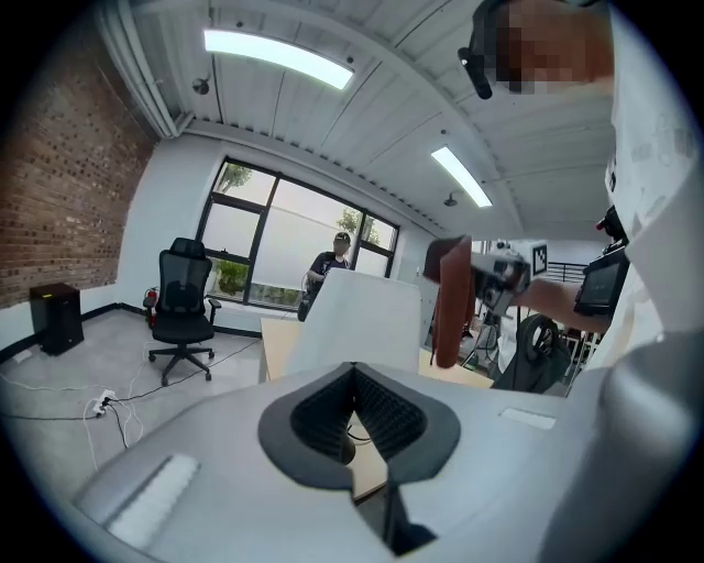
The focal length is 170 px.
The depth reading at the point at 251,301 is two hundred thirty-seven centimetres.
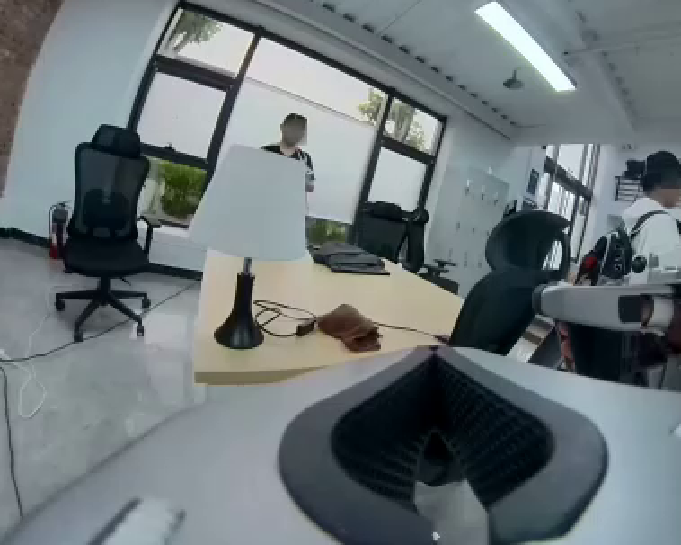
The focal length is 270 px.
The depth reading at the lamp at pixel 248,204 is forty-three centimetres.
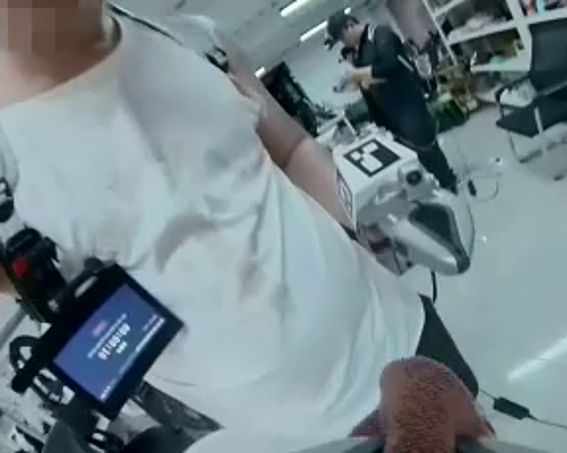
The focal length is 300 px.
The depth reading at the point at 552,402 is sixty-three centimetres.
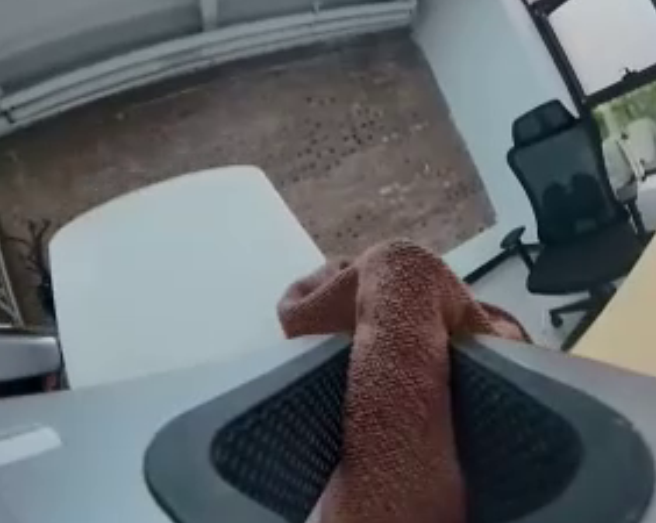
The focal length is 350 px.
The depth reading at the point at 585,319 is one hundred forty-one centimetres.
